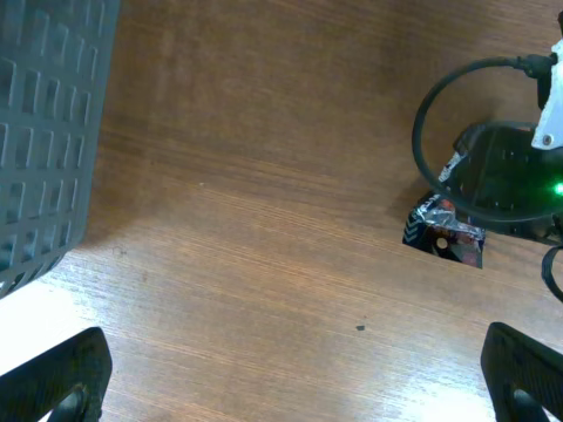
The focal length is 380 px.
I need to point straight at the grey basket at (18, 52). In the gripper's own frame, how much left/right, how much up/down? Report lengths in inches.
To center the grey basket at (18, 52) on the tool axis, the gripper moves 6.6 inches to the left and 2.3 inches up.
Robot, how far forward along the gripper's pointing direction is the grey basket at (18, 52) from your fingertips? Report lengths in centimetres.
Depth-wise, along the approach, the grey basket at (18, 52) lies in front of the fingers by 17.3 centimetres.
